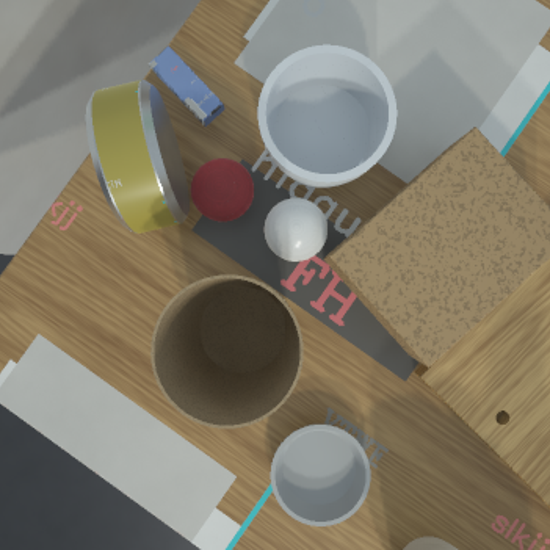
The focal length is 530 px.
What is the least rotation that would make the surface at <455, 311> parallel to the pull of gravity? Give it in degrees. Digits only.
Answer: 90
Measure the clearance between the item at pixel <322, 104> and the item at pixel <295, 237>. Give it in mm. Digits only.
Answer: 9
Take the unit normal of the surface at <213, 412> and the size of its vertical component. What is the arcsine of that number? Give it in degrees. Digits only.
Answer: 1
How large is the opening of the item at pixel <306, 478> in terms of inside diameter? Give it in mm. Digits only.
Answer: 57
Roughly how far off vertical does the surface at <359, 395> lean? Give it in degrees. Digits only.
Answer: 90
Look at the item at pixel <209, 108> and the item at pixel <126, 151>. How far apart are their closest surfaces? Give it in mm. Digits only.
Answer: 14
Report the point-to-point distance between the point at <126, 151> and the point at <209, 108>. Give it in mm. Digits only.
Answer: 89
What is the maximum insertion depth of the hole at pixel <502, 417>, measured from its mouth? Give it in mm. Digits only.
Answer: 11
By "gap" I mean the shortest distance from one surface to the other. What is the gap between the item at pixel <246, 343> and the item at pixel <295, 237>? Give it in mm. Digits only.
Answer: 21
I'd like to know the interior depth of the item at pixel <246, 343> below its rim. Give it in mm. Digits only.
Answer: 98
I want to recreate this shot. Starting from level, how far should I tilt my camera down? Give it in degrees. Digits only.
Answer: 89
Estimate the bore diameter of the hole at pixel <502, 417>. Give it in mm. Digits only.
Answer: 9
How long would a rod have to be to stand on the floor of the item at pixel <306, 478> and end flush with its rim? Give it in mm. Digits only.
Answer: 13
